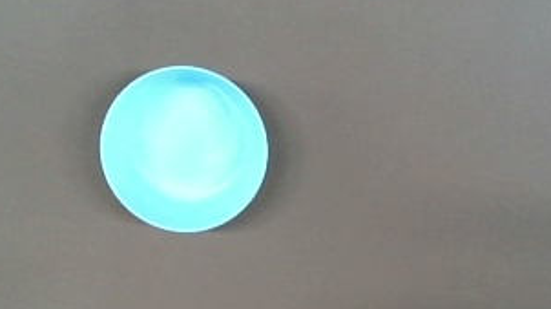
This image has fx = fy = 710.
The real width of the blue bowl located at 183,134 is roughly 5 in.
